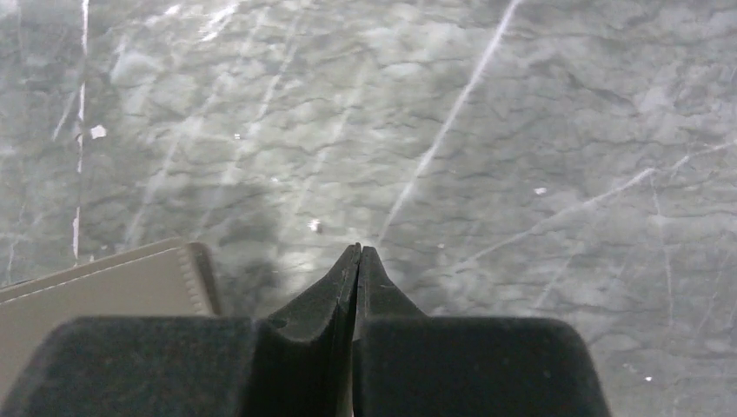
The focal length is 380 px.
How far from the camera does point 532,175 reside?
0.527 ft

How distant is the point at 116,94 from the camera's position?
172 mm

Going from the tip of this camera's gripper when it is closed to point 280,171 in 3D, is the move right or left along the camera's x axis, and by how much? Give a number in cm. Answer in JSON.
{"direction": "left", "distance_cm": 3.7}

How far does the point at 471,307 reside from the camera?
0.549ft

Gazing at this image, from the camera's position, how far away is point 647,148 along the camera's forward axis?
0.156 meters

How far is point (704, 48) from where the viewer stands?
15.2 centimetres

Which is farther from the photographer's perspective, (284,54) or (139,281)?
(284,54)

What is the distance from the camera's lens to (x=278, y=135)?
6.60 inches

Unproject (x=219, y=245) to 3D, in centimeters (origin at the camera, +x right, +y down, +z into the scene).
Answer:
(-7.2, 1.8, 17.4)

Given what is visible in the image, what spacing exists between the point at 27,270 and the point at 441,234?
0.201 metres

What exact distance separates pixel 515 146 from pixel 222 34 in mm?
137

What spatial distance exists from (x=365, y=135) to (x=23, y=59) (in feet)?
0.539

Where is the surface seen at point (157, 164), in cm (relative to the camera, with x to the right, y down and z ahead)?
(-10.0, -1.9, 17.3)

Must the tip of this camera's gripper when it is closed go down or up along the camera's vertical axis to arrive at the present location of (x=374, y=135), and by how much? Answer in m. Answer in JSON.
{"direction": "up", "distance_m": 0.049}

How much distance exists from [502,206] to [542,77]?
0.185ft

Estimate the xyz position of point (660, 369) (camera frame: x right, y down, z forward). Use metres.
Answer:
(0.125, 0.071, 0.163)

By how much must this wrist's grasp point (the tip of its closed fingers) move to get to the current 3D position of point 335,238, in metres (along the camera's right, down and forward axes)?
(-0.012, -0.004, 0.020)

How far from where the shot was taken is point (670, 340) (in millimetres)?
162

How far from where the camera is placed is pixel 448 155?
16.3cm

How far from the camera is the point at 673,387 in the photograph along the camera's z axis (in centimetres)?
16.3

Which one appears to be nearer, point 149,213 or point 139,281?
point 139,281

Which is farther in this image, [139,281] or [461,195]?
[461,195]

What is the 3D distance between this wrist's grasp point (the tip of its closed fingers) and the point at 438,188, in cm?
4.5

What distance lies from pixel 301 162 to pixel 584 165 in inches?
4.80

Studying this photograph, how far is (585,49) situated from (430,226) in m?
0.097
